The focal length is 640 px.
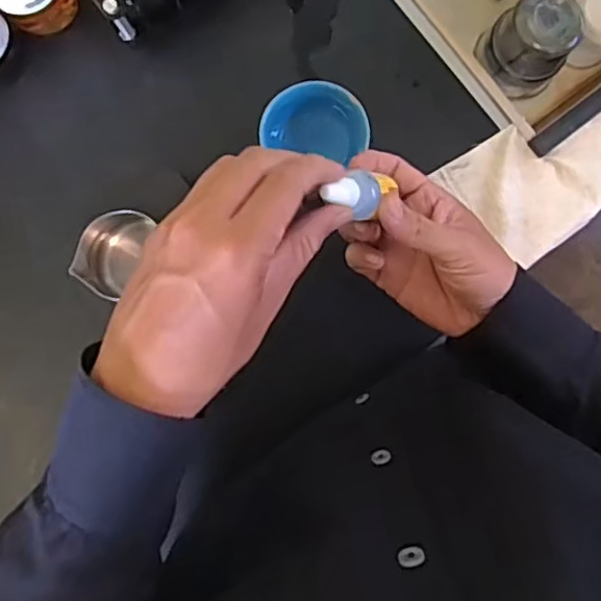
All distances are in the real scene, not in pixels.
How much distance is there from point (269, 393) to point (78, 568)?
0.953 feet

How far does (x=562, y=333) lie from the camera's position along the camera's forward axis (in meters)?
0.420

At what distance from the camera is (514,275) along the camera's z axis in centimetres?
41.4

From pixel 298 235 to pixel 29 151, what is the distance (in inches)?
15.82

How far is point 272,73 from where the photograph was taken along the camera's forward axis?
60.4 cm

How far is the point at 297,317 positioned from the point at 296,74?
0.777 feet

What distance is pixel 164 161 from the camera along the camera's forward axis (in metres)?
0.602

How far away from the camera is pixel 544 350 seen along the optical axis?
1.374 feet

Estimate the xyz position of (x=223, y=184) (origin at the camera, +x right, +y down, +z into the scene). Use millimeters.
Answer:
(-37, -59, 311)

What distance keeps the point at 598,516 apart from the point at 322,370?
1.140 feet

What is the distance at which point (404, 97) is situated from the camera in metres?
0.608

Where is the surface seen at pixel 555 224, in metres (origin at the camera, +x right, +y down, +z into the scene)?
(0.250, -0.076, 0.600)

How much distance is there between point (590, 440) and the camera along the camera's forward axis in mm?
413

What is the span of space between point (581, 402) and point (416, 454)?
0.116 metres

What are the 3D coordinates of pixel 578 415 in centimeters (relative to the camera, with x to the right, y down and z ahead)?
(17.7, 6.8, 41.4)

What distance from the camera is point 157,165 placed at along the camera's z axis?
0.603m

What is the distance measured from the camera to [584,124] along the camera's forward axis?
587 mm
